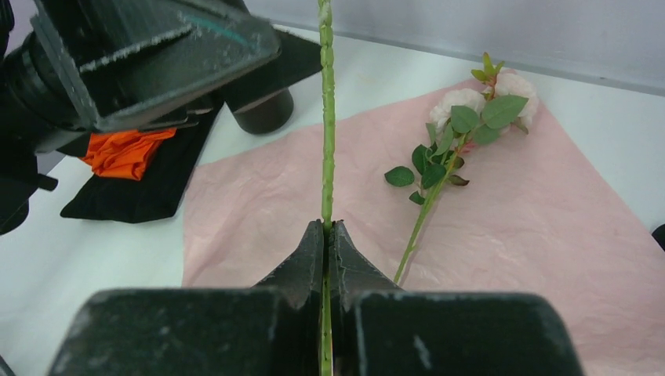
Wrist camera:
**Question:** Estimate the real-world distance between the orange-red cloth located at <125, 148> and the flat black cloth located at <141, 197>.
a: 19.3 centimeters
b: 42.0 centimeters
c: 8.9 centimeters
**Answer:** c

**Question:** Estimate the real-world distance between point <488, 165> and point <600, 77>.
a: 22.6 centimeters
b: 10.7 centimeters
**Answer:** a

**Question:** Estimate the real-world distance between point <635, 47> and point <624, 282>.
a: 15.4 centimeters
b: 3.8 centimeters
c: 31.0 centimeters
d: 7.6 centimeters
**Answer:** c

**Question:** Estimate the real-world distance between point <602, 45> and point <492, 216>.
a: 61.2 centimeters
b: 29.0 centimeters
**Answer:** b

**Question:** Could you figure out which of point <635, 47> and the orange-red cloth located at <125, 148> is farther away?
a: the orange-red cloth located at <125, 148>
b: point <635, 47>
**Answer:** a

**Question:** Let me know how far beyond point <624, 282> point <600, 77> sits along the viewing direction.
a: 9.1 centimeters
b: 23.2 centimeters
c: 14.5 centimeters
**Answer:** c

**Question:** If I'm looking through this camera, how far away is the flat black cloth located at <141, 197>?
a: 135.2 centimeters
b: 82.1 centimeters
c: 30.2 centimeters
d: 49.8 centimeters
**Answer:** d

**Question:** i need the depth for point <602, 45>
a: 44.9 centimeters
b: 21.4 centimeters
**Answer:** a

